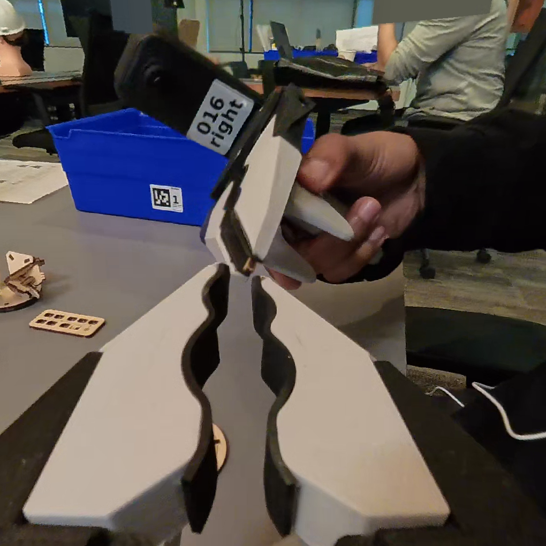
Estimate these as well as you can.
Is the blue bin at (135, 170) or is the point at (482, 536) the farther one from the camera? Format: JSON
=> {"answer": "blue bin at (135, 170)"}
How far off is the point at (251, 539) from whoever took this picture (m)? Format: JSON
=> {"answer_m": 0.182}
Between the point at (408, 341) and the blue bin at (135, 170), what's the distance (m)? Format: JSON
=> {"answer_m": 0.356}
For this image, determine the depth of the point at (514, 262). Answer in m. Format: JSON
=> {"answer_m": 2.221}
Estimate how far the point at (35, 116) lies from the point at (375, 123) in the physical scene. Answer in m. Format: JSON
=> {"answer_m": 1.831}
The point at (464, 159) is how far from the point at (251, 539) (m)? Format: JSON
=> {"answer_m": 0.272}
Report the point-to-point distance between the point at (514, 262) and the point at (482, 536). Answer in m. Format: JSON
=> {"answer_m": 2.448}
Say the depth of the point at (375, 123). Answer in m. Format: JSON
=> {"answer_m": 1.780}
